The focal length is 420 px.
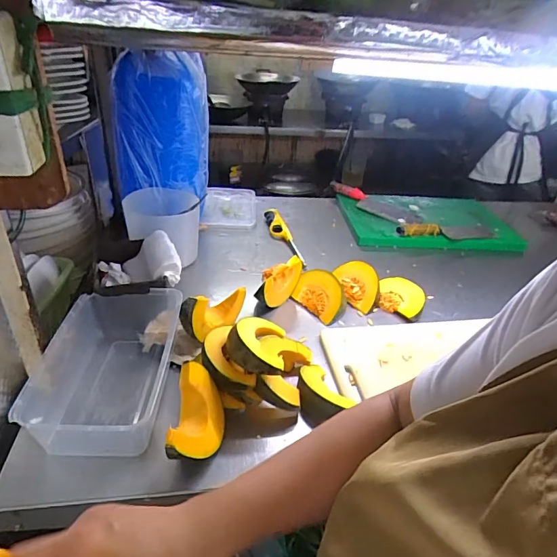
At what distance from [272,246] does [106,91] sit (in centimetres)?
51.0

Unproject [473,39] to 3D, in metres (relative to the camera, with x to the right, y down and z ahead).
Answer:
(0.194, -0.237, 0.415)

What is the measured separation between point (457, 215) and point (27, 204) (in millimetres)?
1177

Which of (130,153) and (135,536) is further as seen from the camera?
(130,153)

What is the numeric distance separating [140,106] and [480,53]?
65.0cm

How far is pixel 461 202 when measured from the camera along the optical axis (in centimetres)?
141.2

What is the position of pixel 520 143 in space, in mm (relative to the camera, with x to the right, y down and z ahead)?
(1166, -649, 2018)

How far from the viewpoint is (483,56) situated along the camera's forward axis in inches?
16.98

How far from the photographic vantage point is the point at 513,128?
2.046 meters

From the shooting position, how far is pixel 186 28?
0.372 metres

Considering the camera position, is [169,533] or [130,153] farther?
[130,153]

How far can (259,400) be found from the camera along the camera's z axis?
580mm

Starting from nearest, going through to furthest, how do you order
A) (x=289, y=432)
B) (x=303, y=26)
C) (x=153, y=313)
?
1. (x=303, y=26)
2. (x=289, y=432)
3. (x=153, y=313)

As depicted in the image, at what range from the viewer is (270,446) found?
1.797 ft

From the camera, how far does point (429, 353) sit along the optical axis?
0.687 metres

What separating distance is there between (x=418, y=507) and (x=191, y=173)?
0.888 metres

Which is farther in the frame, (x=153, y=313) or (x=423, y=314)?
(x=423, y=314)

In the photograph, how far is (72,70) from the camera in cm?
80.5

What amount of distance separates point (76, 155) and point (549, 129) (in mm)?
2059

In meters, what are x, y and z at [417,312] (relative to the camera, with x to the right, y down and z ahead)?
(0.266, 0.064, 0.800)

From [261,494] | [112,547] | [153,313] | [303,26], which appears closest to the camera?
[112,547]

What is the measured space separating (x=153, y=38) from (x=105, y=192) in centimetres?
70.9

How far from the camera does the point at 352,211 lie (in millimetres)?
1195
